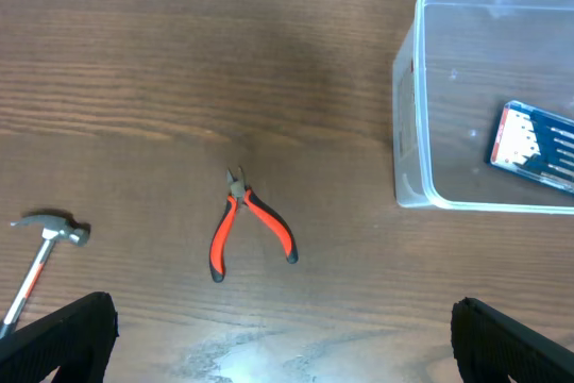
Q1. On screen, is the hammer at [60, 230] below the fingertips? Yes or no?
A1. no

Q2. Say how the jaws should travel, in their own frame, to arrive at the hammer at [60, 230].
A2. left by 21.0 cm, then down by 10.1 cm, then forward by 20.0 cm

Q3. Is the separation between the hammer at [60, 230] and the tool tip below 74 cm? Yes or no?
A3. yes

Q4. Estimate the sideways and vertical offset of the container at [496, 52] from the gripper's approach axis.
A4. right by 23.0 cm, then up by 4.4 cm

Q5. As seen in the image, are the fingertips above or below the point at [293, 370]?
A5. above

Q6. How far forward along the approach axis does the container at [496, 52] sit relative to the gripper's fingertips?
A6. 33.0 cm

